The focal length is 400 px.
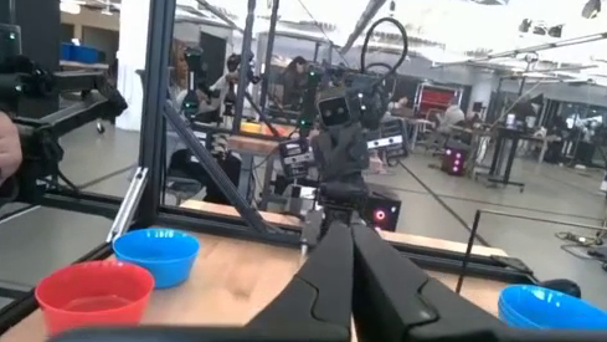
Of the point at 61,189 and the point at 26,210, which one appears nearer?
the point at 61,189

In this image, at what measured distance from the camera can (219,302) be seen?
0.53 meters

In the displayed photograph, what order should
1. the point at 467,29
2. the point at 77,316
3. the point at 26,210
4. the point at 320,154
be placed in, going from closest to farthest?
the point at 77,316 → the point at 320,154 → the point at 26,210 → the point at 467,29

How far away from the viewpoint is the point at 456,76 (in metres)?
4.18

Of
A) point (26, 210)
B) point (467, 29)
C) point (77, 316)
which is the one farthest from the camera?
point (467, 29)

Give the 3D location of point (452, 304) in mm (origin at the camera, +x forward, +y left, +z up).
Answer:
(63, -24, -21)

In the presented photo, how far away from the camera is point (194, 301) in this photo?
0.52m

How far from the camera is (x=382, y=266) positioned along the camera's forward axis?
7.8cm

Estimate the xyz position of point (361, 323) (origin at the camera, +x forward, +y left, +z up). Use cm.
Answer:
(8.4, -1.2, -3.2)

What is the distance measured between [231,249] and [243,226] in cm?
7.3

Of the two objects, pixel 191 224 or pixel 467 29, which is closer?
pixel 191 224

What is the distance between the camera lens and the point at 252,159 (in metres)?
1.93

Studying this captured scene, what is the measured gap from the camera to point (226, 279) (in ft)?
1.94

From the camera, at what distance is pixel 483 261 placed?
0.76 m

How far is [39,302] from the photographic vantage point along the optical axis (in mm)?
417

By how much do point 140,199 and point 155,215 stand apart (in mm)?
42

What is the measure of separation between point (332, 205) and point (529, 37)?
13.808ft

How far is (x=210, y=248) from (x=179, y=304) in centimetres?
18.6

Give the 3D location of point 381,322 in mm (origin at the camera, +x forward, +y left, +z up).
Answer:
(70, -14, -27)

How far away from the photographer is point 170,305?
50.4 centimetres

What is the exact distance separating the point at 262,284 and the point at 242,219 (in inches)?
8.25

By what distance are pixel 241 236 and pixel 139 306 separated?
31.9 cm
